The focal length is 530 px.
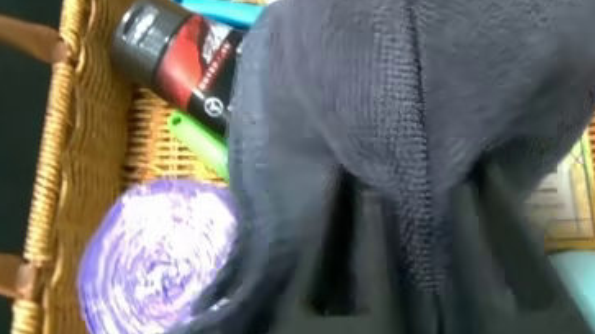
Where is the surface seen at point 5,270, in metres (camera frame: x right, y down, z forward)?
(-0.118, 0.042, 0.231)

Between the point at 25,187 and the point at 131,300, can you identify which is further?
the point at 25,187

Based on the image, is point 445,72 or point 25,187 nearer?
point 445,72

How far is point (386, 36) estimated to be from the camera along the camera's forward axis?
9.9 centimetres

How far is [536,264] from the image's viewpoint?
8.2 centimetres

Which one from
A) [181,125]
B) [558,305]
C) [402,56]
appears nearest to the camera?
[558,305]

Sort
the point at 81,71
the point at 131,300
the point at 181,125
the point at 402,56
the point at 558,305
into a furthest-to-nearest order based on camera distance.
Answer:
the point at 181,125 > the point at 81,71 > the point at 131,300 > the point at 402,56 > the point at 558,305

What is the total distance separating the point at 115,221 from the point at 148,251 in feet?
0.049

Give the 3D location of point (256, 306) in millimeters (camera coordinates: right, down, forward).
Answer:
(-9, 32, 123)

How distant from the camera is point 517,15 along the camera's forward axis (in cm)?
9.9

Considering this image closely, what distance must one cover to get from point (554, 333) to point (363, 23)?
63 mm

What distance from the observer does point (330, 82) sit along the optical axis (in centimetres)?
10.4

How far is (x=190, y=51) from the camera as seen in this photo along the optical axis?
278mm

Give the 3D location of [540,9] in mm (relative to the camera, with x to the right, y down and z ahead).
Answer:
(48, -31, 99)

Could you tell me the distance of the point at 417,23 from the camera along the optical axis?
3.91 inches

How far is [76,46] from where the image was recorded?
0.870ft

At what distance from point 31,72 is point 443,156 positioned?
1.001 feet

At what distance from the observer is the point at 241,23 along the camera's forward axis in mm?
302

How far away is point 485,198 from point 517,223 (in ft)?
0.036

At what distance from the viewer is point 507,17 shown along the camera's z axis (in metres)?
0.099

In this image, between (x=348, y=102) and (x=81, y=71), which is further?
(x=81, y=71)
